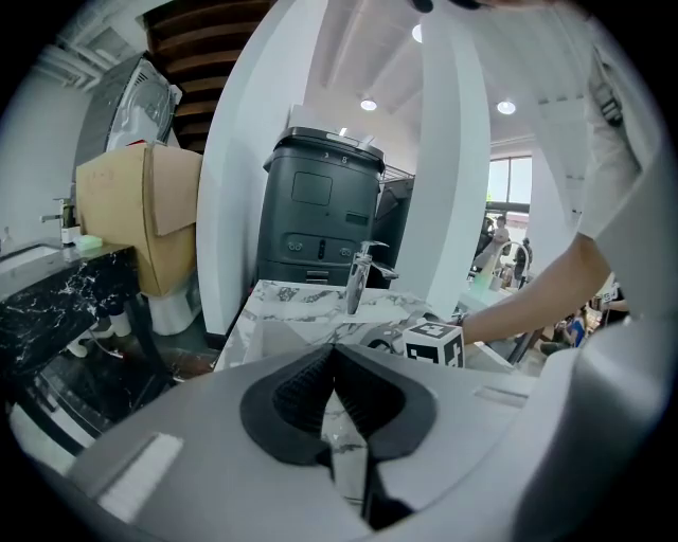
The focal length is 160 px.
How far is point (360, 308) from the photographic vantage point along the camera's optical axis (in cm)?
40.9

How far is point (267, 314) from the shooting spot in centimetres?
31.2

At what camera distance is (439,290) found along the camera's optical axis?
0.525 meters

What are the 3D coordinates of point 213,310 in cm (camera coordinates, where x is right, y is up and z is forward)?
(-54.0, -18.7, 59.2)

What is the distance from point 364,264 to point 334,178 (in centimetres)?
47.4

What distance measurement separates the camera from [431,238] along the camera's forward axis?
0.524m

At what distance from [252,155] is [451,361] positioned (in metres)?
1.068

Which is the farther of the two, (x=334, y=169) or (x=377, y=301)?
(x=334, y=169)

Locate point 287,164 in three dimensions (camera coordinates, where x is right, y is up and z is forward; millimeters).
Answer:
(-197, 426, 572)

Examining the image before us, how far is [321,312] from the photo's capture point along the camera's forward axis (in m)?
0.360

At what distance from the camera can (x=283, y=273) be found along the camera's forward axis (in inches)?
27.08

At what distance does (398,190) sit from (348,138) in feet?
1.689

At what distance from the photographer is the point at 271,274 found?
0.687 m

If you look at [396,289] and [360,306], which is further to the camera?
[396,289]

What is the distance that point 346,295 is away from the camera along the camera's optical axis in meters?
0.369

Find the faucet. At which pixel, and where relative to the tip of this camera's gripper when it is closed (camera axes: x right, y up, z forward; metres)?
(360, 276), offset (0.047, 0.035, 0.239)

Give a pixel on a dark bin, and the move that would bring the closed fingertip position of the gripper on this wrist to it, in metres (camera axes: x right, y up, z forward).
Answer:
(319, 206), offset (-0.077, 0.313, 0.533)

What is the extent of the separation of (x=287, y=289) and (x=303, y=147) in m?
0.576

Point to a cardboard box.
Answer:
(139, 213)

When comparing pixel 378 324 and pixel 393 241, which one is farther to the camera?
pixel 393 241
